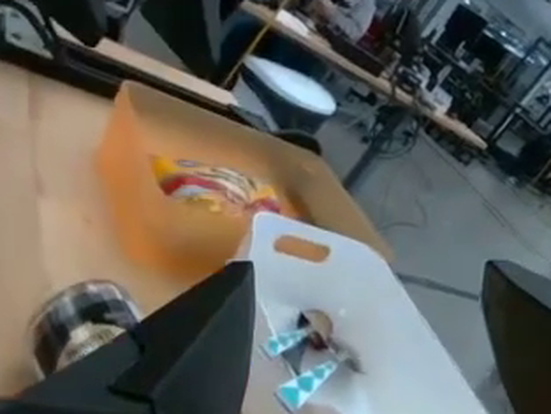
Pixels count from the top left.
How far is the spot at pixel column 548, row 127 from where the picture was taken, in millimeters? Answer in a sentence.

The camera sees the spot at pixel column 548, row 127 at a depth of 5222 millimeters.

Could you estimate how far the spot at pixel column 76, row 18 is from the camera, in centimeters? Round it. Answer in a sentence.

The spot at pixel column 76, row 18 has a depth from the camera of 21 centimeters.

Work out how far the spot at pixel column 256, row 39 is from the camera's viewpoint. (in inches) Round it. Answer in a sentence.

From the lens, the spot at pixel column 256, row 39 is about 93 inches away.

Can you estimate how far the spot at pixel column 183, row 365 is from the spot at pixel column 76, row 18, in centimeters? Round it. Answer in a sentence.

The distance from the spot at pixel column 76, row 18 to the spot at pixel column 183, row 365 is 17 centimeters.

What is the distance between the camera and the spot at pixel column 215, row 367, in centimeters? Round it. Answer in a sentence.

The spot at pixel column 215, row 367 has a depth from the camera of 8 centimeters.

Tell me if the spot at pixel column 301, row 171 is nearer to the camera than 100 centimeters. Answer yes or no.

Yes.

